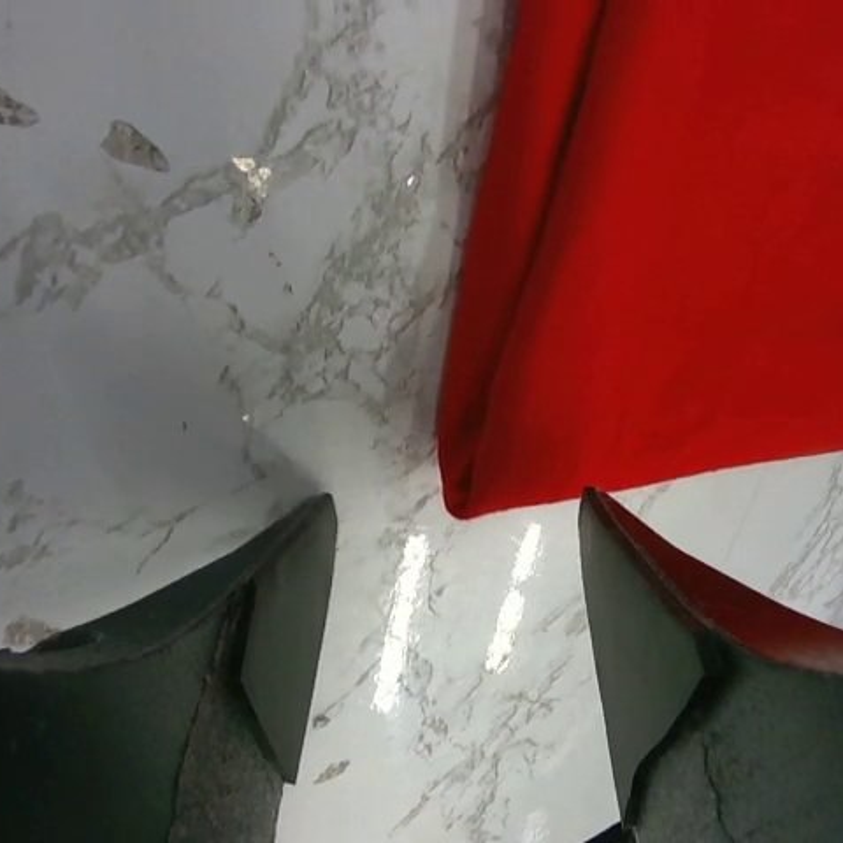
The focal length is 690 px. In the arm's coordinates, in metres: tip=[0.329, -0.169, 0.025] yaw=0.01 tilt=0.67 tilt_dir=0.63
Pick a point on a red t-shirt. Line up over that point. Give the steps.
Red t-shirt: pixel (478, 492)
Where the gripper would land: (414, 474)
Error right in the image: about 0.006 m
Error up in the image: about 0.002 m
Image right, in the arm's axes = (cos(yaw), sin(yaw)) = (cos(0.01), sin(0.01)) = (1.000, 0.010)
Image up, in the arm's axes = (-sin(yaw), cos(yaw)) = (-0.010, 1.000)
Move = error right * image right + error up * image up = 0.006 * (1.000, 0.010) + 0.002 * (-0.010, 1.000) = (0.006, 0.002) m
New position = tip + move = (0.329, -0.169) + (0.006, 0.002) = (0.335, -0.167) m
Distance to move = sqrt(0.006^2 + 0.002^2) = 0.006 m
Lined up before the move (within 0.02 m)? 0.006 < 0.02, so yes
